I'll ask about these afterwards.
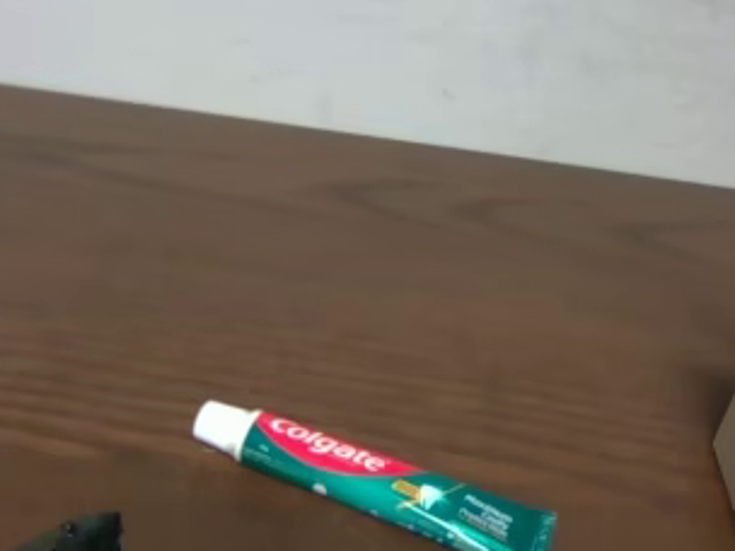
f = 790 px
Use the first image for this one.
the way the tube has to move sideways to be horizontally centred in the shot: left.
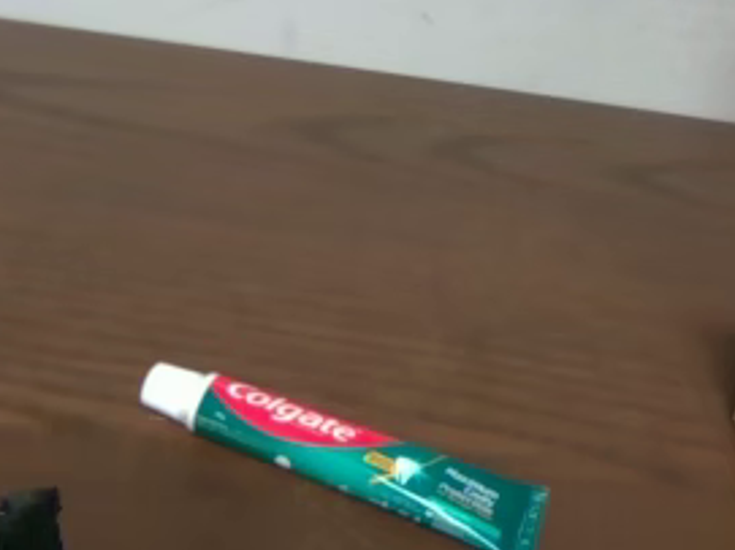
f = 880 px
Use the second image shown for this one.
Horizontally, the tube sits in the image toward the right.
